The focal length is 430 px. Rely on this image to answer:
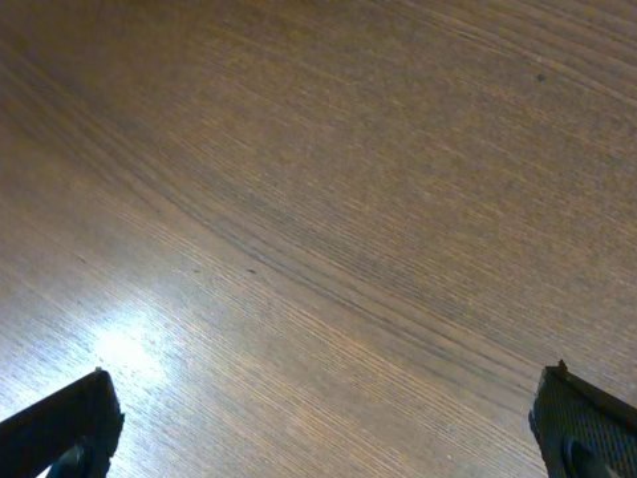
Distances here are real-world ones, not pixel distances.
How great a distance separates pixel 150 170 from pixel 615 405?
28.4 centimetres

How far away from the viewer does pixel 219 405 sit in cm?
28.1

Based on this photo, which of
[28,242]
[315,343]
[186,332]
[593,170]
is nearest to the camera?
[593,170]

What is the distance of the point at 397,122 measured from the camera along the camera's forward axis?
0.242 m

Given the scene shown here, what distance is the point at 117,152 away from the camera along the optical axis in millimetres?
300

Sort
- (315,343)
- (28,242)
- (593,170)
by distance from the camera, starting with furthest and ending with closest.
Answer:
(28,242) → (315,343) → (593,170)

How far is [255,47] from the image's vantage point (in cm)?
26.7

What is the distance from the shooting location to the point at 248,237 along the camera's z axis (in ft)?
0.891

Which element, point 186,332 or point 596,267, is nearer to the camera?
point 596,267

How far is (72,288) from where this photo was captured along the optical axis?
1.032 feet

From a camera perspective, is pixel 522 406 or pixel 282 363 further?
pixel 282 363

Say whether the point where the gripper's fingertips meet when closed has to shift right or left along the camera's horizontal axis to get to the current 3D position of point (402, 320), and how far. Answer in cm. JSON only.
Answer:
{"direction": "right", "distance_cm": 4.6}

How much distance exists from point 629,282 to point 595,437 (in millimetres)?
173

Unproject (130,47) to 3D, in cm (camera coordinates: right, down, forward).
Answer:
(-12.7, -13.0, 29.5)

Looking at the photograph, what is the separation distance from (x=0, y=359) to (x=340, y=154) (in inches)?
12.15

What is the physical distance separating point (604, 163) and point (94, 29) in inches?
13.07

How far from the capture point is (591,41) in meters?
0.212

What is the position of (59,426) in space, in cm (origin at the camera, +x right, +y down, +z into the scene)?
(-4.5, 3.3, 7.6)

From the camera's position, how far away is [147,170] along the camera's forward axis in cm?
29.3

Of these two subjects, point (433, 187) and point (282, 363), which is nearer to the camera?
point (433, 187)

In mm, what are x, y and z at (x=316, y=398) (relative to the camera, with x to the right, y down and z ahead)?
(-1, 97, 261)

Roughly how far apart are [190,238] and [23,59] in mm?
193

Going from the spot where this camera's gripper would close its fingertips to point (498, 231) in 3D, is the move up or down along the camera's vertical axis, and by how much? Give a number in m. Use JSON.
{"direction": "up", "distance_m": 0.038}

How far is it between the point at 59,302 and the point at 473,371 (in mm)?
289

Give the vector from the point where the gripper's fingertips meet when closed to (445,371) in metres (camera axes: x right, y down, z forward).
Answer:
(0.069, 0.040, 0.142)

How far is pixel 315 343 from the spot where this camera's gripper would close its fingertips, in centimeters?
16.8

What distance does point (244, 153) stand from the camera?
10.66 inches
